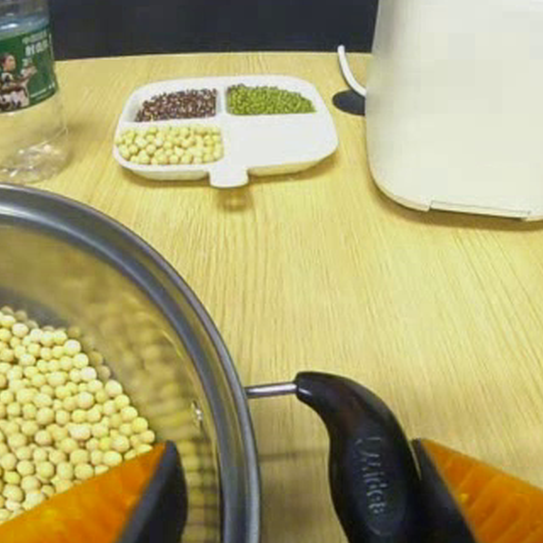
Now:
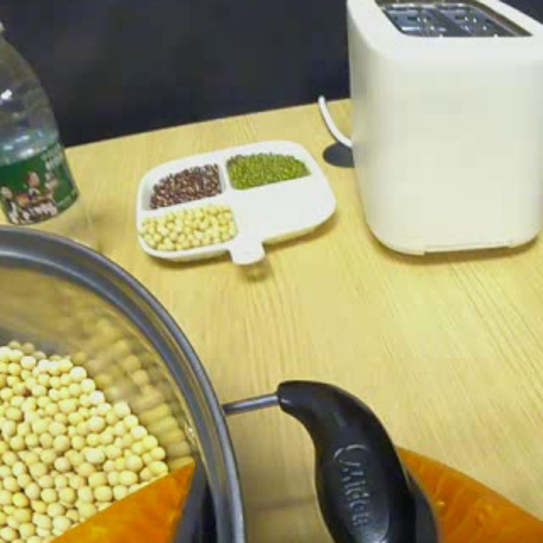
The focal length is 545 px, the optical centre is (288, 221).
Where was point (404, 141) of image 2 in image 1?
[425, 85]
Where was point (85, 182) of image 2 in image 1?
[71, 90]
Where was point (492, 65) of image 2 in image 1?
[539, 9]
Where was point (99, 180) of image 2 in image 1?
[87, 92]
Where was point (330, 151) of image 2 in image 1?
[340, 97]
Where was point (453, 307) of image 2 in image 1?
[450, 271]
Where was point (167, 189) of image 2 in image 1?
[157, 106]
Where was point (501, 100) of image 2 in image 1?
[540, 55]
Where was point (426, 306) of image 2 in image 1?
[420, 265]
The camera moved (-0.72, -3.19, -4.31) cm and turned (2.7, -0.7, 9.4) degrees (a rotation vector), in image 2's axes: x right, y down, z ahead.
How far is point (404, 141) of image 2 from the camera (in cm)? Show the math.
Match in image 1: (425, 85)
Lens distortion: too large to triangulate
Estimated depth ≈ 31.2 cm
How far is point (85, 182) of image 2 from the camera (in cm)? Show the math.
Match in image 1: (71, 90)
Lens distortion: too large to triangulate
Estimated depth ≈ 52.3 cm
